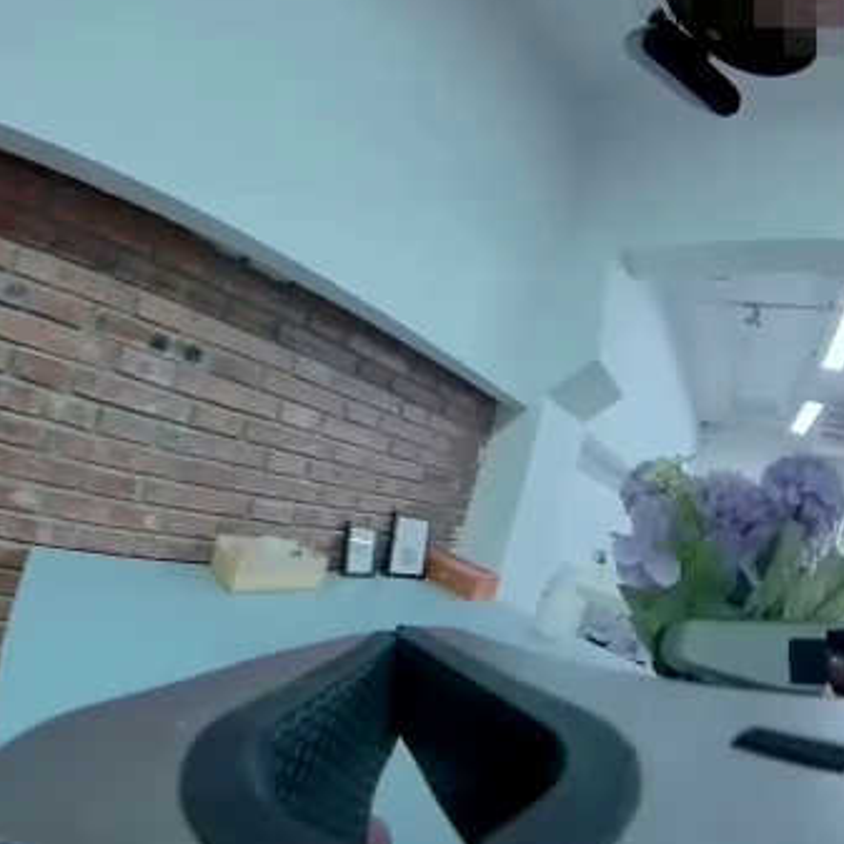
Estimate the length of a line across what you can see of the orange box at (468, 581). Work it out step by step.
Real span ~ 23.2 cm
Endpoints: (428, 561), (493, 593)
Span in pixels = sqrt((493 - 428)**2 + (593 - 561)**2) = 72 px
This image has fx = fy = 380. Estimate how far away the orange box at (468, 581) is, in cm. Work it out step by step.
Distance = focal length * real span / span in pixels = 380 * 23.2 / 72 = 122.4 cm
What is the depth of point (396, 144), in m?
0.80
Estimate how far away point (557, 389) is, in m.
1.30
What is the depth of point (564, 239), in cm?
137.4
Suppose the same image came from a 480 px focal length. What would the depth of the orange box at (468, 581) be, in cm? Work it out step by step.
Distance = focal length * real span / span in pixels = 480 * 23.2 / 72 = 154.7 cm
